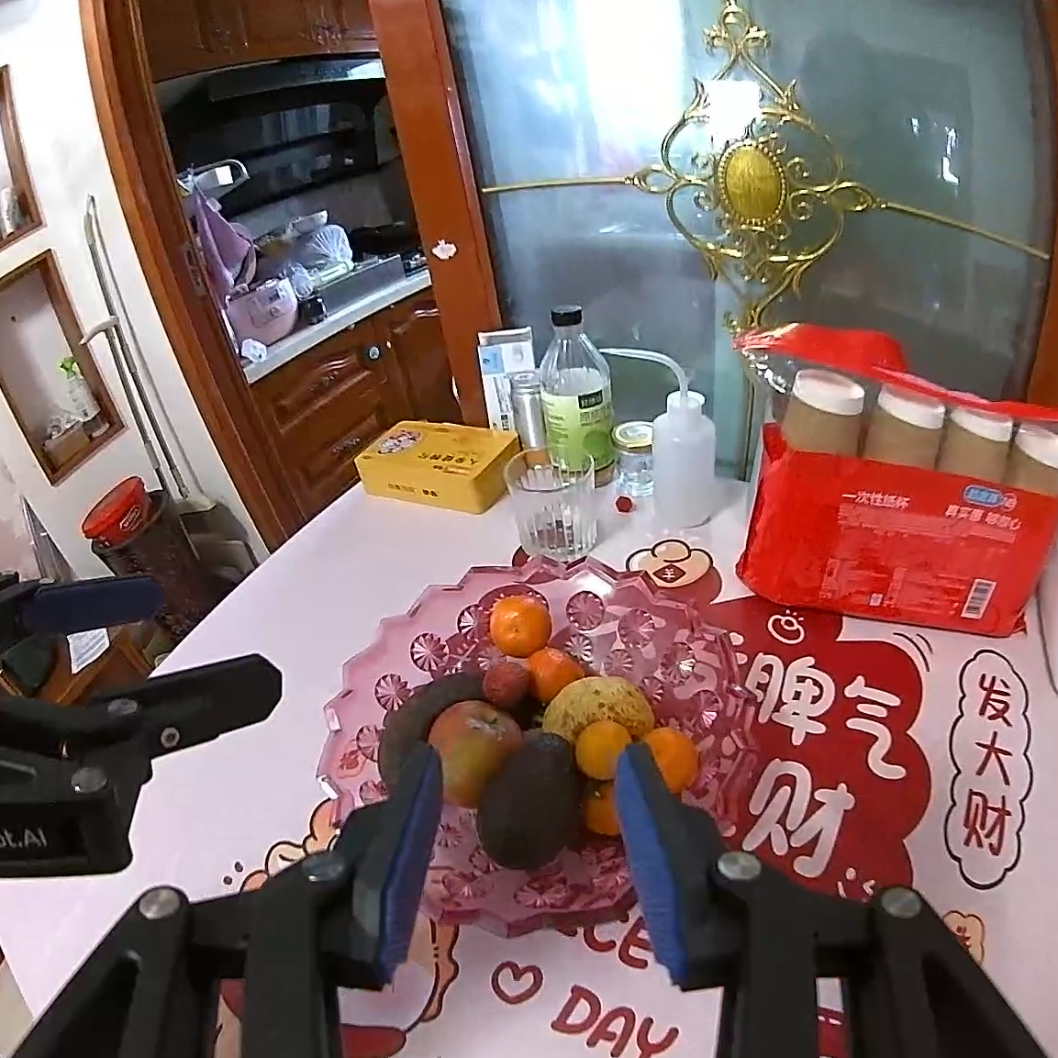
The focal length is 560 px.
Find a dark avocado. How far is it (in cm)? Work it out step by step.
Pixel: (531, 812)
Edge pixels: (492, 776), (579, 834)
Span in pixels = sqrt((579 - 492)^2 + (834 - 776)^2) = 105 px
Physical span: about 6.0 cm
Distance from the camera = focal length * physical span / span in pixels = 560 * 6.0 / 105 = 32.0 cm
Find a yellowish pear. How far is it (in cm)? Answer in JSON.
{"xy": [600, 702], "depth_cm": 33.8}
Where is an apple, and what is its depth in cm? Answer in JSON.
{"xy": [472, 743], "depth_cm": 33.1}
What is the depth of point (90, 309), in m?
0.955
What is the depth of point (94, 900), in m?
0.331
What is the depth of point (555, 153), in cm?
44.7
